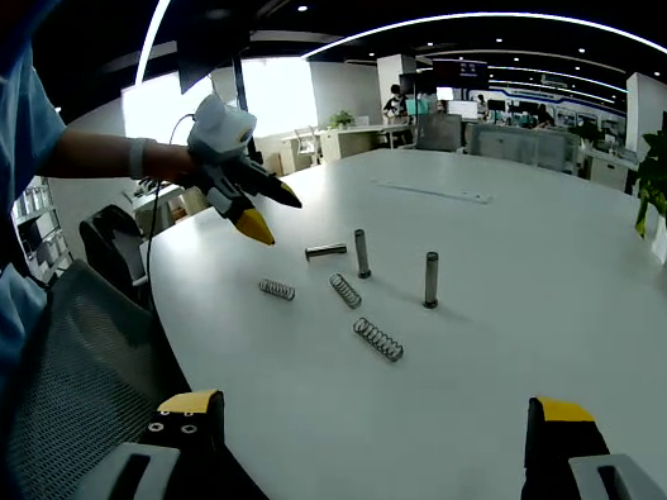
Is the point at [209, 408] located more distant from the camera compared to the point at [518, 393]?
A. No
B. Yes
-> A
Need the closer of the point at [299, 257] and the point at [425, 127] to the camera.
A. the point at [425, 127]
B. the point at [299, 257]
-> B
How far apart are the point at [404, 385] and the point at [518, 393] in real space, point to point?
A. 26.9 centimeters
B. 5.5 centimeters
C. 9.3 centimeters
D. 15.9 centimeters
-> C
